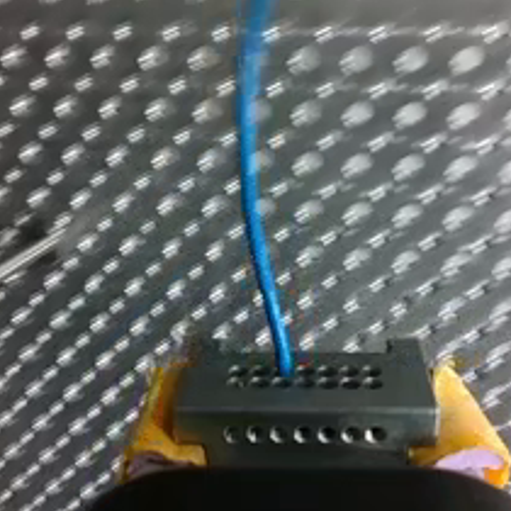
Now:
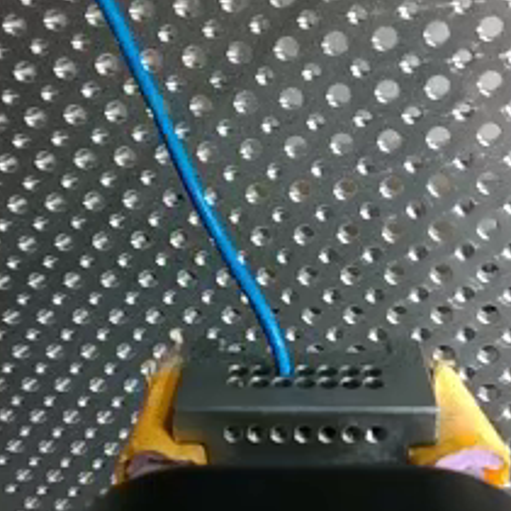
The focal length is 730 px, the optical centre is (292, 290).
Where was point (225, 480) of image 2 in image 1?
on the gripper
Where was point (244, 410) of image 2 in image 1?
moved
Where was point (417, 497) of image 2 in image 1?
on the gripper
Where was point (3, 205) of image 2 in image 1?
out of view
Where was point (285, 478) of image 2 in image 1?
on the gripper
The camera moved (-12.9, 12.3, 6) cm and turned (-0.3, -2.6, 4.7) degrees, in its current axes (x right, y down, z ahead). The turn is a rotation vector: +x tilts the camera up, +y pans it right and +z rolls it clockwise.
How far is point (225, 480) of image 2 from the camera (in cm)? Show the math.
In image 1: it moves with the camera, so can't triangulate
Depth by eye ≈ 8.3 cm
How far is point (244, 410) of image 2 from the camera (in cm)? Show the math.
In image 1: it moved, so can't triangulate
Depth by eye ≈ 11.2 cm
